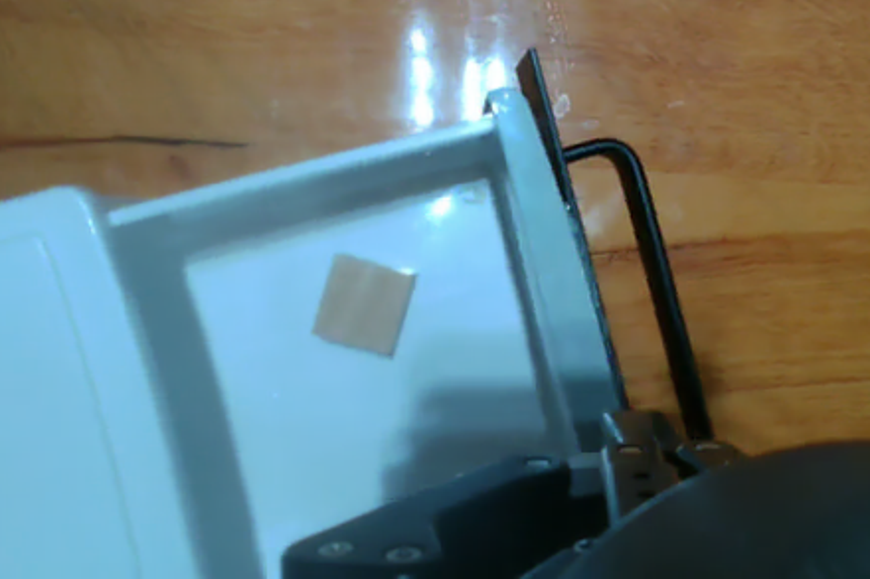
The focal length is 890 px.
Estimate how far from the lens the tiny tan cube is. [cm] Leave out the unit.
32.1
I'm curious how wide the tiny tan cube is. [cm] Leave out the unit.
3.0
